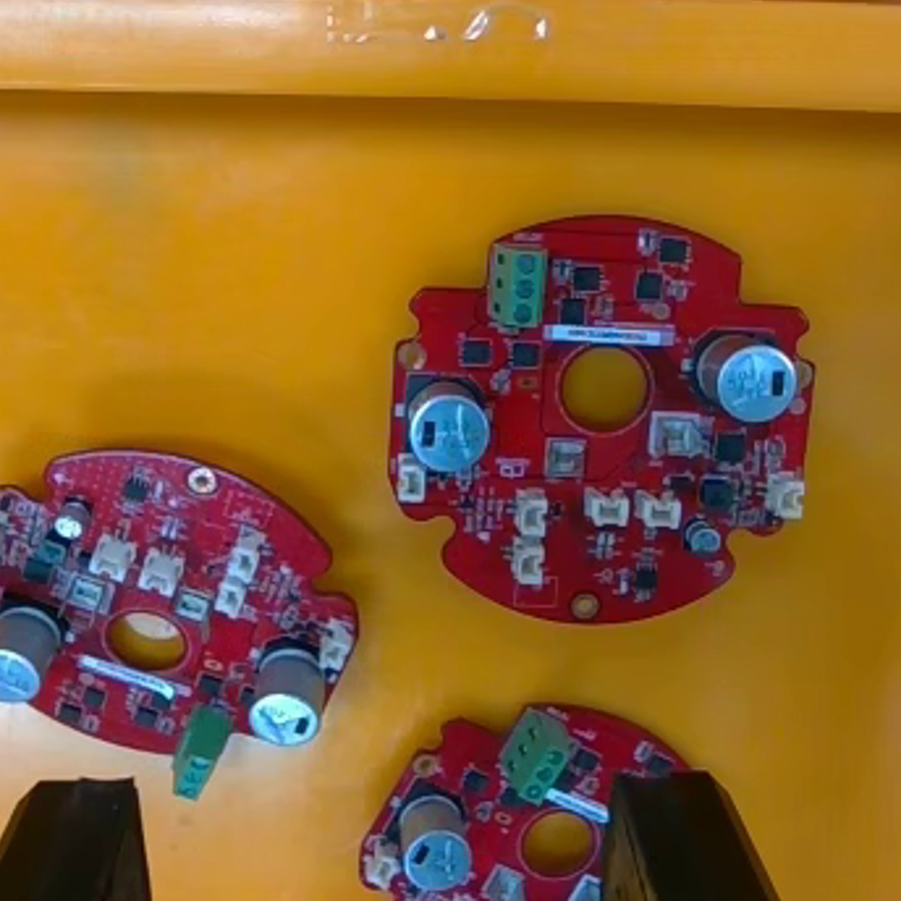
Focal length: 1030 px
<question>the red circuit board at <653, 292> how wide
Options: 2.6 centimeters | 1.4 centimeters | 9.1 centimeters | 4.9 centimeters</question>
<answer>9.1 centimeters</answer>
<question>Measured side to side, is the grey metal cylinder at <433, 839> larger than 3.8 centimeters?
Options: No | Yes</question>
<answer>No</answer>
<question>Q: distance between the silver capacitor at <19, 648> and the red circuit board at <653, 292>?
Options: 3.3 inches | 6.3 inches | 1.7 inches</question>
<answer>6.3 inches</answer>
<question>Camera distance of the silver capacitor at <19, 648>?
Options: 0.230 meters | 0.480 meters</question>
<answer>0.230 meters</answer>
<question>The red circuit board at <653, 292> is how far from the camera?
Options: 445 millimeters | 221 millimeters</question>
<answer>221 millimeters</answer>
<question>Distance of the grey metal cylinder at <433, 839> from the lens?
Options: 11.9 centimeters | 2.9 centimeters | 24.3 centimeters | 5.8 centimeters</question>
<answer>24.3 centimeters</answer>
